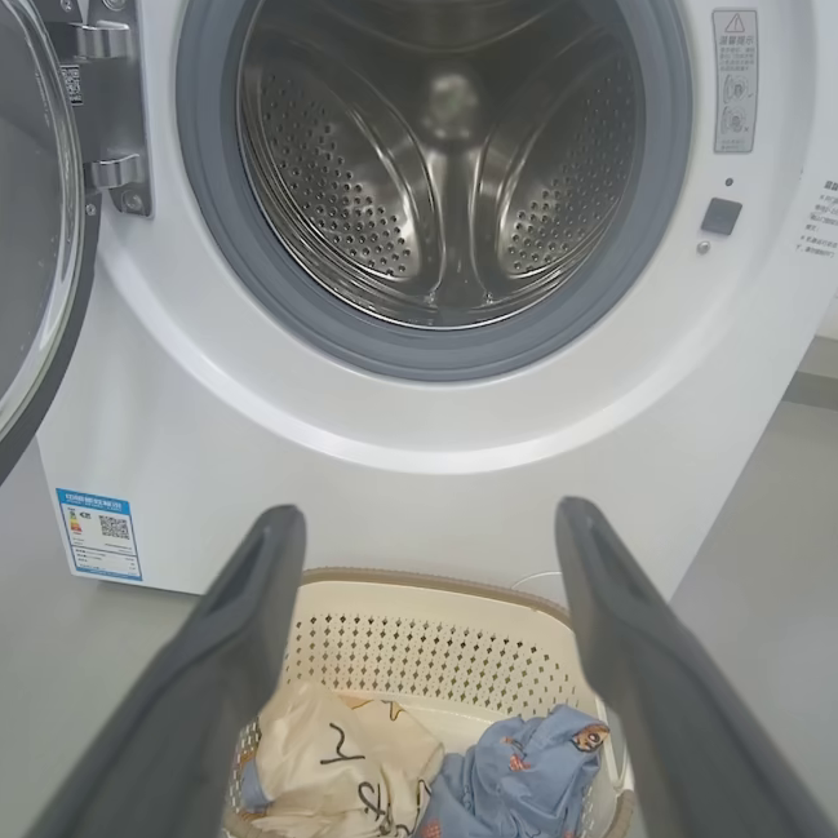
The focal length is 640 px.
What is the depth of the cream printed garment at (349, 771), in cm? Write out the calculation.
True size ≈ 12.5 cm
Edges: (257, 747), (427, 792)
Apparent size = √((427 − 257)² + (792 − 747)²) = 176 px
Depth = focal length × true size / apparent size = 640 × 12.5 / 176 = 45.5 cm
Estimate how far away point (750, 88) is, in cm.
37.8
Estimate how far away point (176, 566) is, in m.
0.579
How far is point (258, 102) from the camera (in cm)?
40.4
